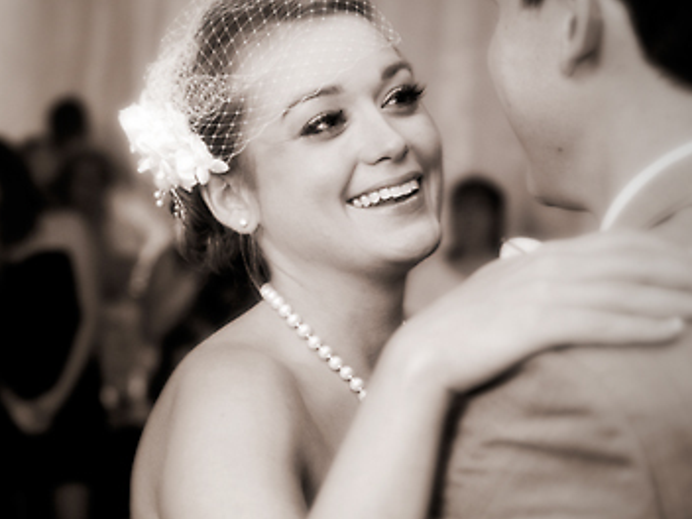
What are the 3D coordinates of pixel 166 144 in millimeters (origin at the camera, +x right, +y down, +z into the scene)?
(-391, -250, 2272)

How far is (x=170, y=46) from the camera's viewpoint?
2.34m

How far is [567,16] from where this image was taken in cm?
209

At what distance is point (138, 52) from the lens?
94.0 inches

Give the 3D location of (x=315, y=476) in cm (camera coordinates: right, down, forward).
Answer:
(-6, 43, 206)

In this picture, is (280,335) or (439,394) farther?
(280,335)

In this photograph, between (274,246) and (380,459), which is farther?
(274,246)

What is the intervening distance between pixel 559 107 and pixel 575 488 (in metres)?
0.76

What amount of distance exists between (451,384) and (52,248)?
1.06m

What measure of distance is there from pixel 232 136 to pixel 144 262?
0.40 metres

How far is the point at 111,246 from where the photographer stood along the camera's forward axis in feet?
7.92

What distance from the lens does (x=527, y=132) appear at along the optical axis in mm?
2192

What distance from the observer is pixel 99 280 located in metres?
2.42

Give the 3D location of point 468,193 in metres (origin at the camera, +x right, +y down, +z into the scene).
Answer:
(0.28, -0.15, 2.43)

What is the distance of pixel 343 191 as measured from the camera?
2194 mm

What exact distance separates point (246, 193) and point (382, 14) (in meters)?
0.51

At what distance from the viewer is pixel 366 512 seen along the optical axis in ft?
6.13

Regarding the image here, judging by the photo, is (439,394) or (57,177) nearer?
(439,394)

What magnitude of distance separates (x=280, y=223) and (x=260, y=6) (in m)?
0.46

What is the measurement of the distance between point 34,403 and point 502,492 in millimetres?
1128

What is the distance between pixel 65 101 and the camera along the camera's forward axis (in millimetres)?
2393
